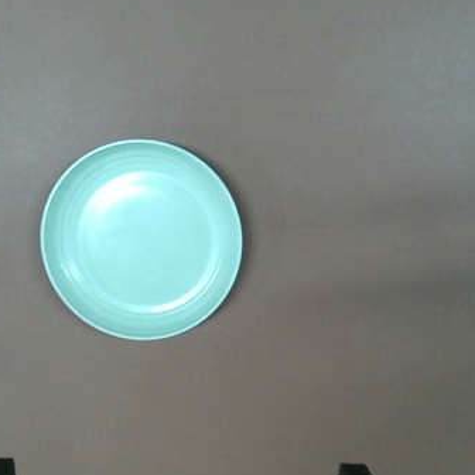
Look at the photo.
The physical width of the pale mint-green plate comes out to 19.9 centimetres.
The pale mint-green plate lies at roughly 55.5 centimetres from the camera.
